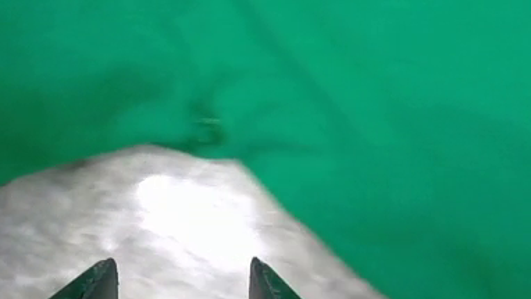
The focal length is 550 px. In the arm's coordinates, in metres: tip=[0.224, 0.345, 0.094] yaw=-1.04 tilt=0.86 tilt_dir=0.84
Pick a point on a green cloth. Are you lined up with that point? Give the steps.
Green cloth: at (406, 47)
Spot straight below the gripper: (255, 240)
Error right in the picture ≈ 0.056 m
Error up in the picture ≈ 0.074 m
Picture right, in the arm's axes = (cos(yaw), sin(yaw)) = (cos(-1.04), sin(-1.04)) = (0.506, -0.862)
Picture up, in the arm's axes = (-sin(yaw), cos(yaw)) = (0.862, 0.506)
Move = error right × picture right + error up × picture up = 0.056 × (0.506, -0.862) + 0.074 × (0.862, 0.506) = (0.092, -0.011) m
Goal = tip + move = (0.224, 0.345) + (0.092, -0.011) = (0.316, 0.334) m
Length of the move = √(0.092² + (-0.011)²) = 0.093 m
Lined up (within 0.02 m)? 0.093 ≥ 0.02, so no
